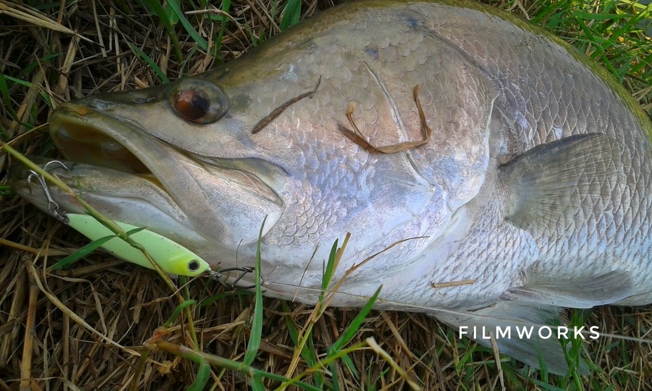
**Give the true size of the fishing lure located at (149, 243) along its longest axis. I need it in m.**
Best guess, 0.082 metres.

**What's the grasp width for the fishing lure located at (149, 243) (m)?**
About 0.019 metres, judging by the image.

